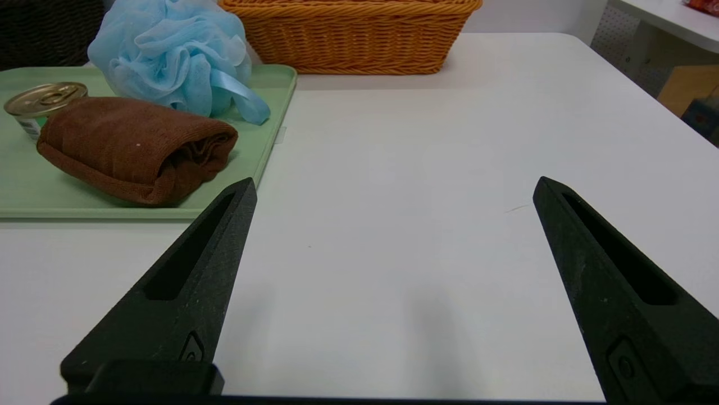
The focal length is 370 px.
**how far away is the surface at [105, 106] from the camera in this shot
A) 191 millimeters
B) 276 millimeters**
B

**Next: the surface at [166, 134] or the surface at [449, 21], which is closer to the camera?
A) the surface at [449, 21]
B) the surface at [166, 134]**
B

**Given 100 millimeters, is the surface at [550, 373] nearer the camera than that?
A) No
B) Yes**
A

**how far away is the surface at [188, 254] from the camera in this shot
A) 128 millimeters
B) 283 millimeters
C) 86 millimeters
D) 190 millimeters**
C

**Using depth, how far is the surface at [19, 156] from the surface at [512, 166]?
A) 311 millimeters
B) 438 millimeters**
B

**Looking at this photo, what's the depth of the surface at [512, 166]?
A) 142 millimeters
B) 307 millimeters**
B

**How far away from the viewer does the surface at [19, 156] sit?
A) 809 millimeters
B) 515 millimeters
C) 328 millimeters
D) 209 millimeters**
C

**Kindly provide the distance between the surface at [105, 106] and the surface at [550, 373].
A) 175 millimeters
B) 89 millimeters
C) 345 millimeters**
C

